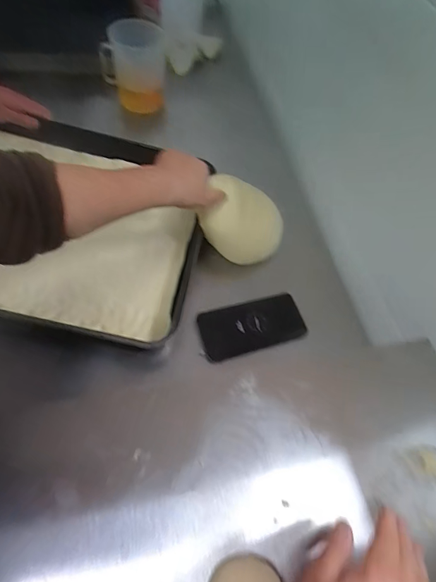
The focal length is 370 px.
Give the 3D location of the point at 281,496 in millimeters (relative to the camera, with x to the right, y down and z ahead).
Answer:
(62, 199, 364)

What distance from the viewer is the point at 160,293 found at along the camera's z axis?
1.920ft

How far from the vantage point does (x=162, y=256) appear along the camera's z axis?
62.2cm

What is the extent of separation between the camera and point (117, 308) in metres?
0.569

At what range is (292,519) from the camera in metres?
0.355

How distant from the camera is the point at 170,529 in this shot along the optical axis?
34.3 centimetres

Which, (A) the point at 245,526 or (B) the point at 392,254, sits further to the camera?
(B) the point at 392,254

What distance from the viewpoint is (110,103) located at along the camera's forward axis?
0.834 meters

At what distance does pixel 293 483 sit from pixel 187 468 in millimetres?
106

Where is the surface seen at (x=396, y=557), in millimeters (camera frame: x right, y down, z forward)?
(124, 185, 260)

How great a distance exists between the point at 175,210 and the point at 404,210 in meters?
0.455

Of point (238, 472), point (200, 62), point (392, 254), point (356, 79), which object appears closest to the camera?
point (238, 472)

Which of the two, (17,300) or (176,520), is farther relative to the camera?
(17,300)

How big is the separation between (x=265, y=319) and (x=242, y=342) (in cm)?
5.6

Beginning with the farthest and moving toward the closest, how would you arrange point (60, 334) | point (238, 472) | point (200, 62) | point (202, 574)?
point (200, 62) > point (60, 334) > point (238, 472) > point (202, 574)

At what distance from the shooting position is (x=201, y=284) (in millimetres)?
653

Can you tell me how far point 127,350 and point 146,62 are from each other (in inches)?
23.26

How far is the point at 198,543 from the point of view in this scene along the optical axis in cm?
33.7

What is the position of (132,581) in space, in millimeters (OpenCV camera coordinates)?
(-75, 254, 327)

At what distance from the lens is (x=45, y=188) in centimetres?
33.8

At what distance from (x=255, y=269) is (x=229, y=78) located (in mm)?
610

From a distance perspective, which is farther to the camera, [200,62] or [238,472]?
[200,62]

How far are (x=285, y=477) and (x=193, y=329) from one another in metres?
0.260
